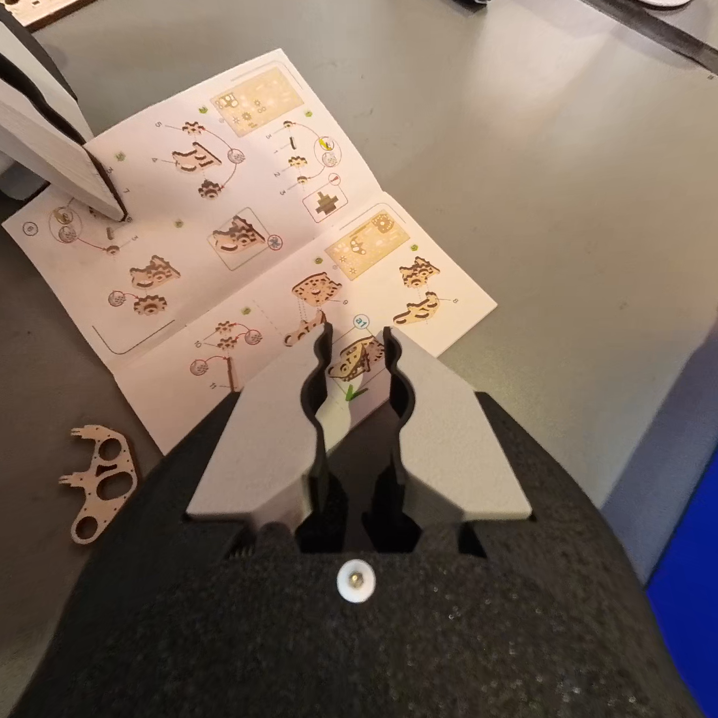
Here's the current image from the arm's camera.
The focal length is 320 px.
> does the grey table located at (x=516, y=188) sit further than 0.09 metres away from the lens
Yes
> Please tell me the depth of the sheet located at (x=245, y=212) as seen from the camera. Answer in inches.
About 6.4 inches
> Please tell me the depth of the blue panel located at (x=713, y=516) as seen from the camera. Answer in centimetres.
About 12.3 centimetres
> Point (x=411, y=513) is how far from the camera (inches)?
About 2.9 inches
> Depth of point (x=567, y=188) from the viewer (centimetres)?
About 18.3 centimetres
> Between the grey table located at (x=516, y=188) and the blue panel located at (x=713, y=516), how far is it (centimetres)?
About 17.8 centimetres
